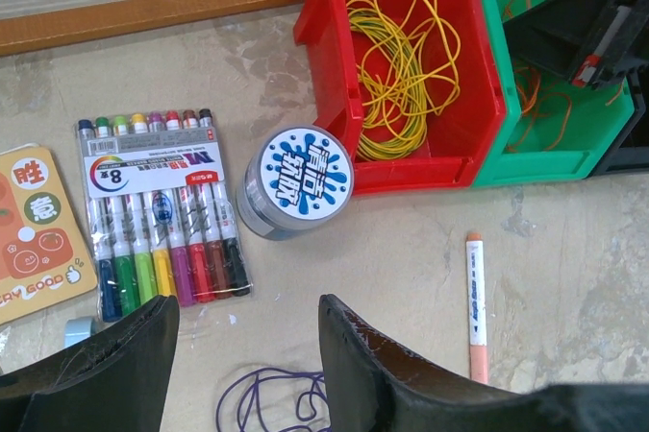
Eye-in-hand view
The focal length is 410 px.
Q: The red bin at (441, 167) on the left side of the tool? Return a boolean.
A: false
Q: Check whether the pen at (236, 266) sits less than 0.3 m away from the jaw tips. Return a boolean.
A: true
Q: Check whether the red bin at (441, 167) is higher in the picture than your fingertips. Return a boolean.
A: true
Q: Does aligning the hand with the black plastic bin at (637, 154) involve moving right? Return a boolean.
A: true
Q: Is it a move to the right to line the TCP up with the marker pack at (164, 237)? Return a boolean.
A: false
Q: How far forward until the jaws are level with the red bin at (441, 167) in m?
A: 0.165
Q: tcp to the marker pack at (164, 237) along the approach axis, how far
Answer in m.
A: 0.109
